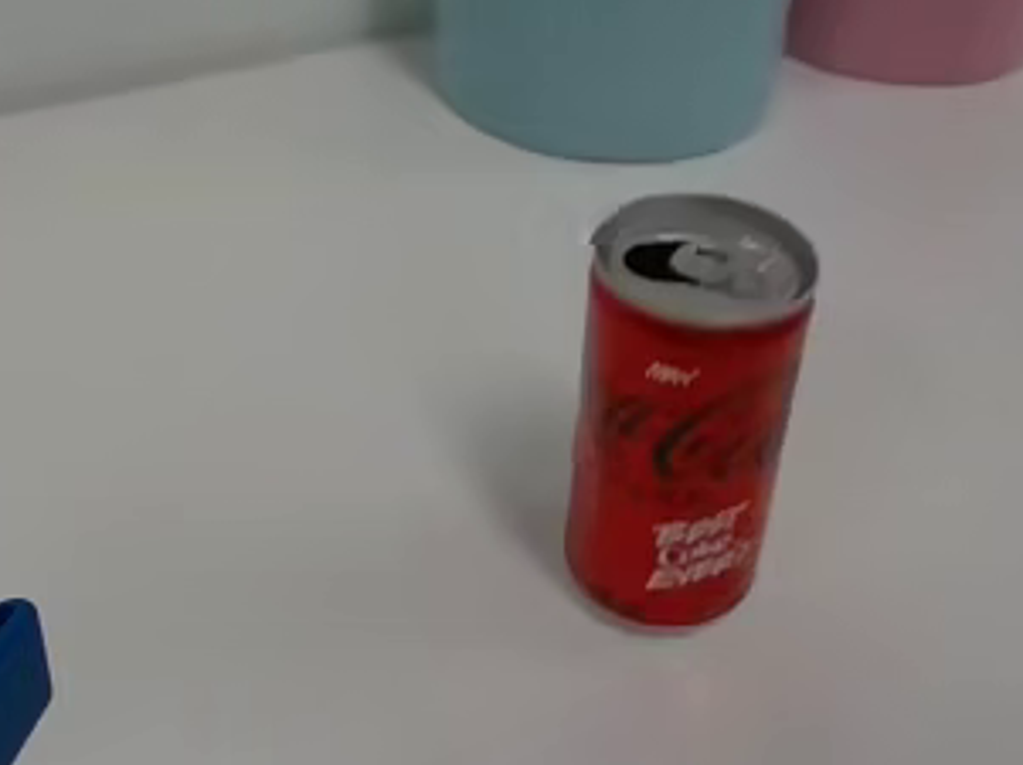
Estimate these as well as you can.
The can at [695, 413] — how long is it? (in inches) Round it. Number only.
4
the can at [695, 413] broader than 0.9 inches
yes
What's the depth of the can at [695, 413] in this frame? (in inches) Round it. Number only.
12
